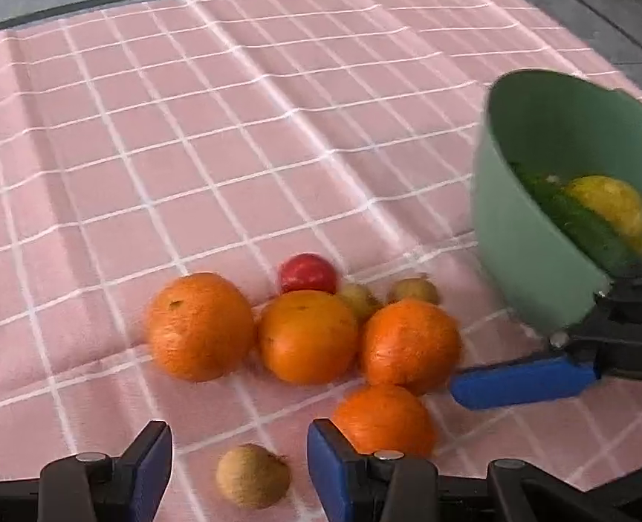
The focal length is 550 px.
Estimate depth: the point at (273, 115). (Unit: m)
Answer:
0.363 meters.
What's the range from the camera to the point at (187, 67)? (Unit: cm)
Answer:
38.6 centimeters.
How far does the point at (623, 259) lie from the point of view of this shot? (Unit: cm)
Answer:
22.0 centimeters.
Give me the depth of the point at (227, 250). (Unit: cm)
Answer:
28.2 centimeters.
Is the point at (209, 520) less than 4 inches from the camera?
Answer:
No.
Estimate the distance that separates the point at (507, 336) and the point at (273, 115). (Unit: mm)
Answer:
205 millimeters.
